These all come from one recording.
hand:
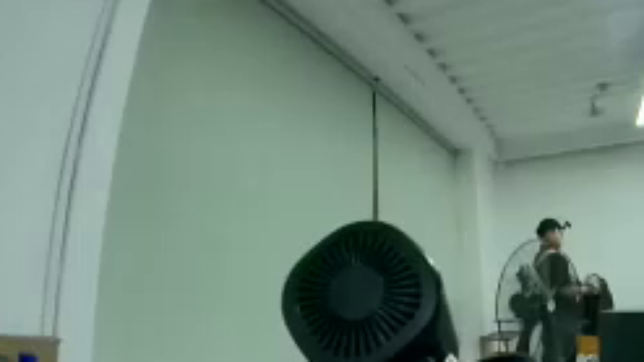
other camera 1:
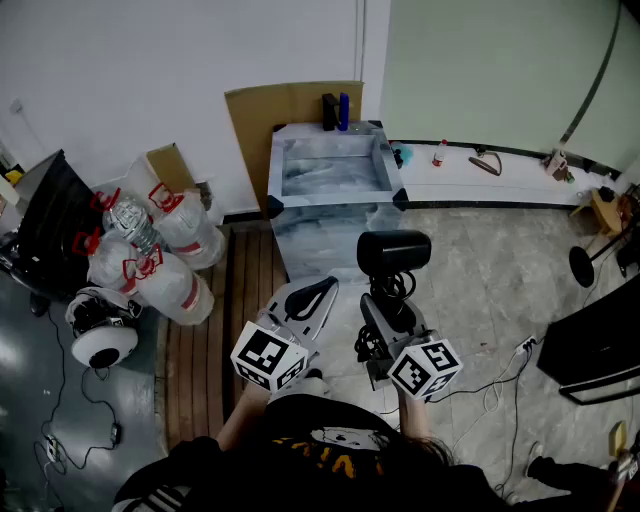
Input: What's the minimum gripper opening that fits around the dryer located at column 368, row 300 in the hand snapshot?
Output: It's about 6.8 cm across.
